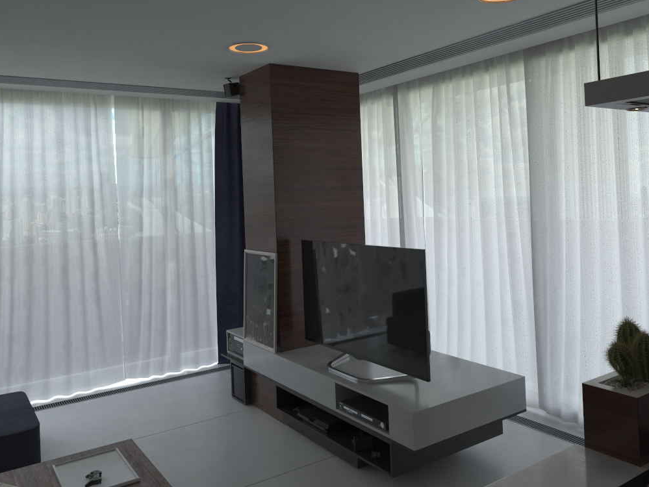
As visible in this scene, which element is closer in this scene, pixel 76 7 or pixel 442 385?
pixel 76 7

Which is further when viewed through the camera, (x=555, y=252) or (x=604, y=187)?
(x=555, y=252)

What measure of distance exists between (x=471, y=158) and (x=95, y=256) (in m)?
3.26

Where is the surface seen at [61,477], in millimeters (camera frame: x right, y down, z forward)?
(-1211, 1072, 2753)

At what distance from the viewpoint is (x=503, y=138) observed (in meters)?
4.14

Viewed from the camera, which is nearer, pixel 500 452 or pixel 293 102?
pixel 500 452

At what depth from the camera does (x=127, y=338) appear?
5215 mm

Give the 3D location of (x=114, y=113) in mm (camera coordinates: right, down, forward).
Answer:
(-1946, -1196, 5221)

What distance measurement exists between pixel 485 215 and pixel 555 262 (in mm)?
678

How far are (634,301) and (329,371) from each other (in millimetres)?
1894

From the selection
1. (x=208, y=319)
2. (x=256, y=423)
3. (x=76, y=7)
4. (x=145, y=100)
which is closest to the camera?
(x=76, y=7)

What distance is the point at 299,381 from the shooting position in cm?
384

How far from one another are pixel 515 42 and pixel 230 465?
126 inches

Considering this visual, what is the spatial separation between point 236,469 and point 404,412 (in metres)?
1.18

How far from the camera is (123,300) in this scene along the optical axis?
16.9 ft

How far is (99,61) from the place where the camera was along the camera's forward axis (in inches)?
147

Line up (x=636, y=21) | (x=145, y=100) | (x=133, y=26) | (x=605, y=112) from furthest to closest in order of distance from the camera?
(x=145, y=100) → (x=605, y=112) → (x=636, y=21) → (x=133, y=26)

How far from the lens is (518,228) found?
165 inches

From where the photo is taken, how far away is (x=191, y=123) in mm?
5447

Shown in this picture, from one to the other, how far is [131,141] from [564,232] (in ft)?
12.1

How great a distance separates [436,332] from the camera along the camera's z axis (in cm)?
492

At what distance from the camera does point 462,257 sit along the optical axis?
15.2 ft

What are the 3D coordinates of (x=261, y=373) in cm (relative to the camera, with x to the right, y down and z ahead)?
(-46, 94, 429)
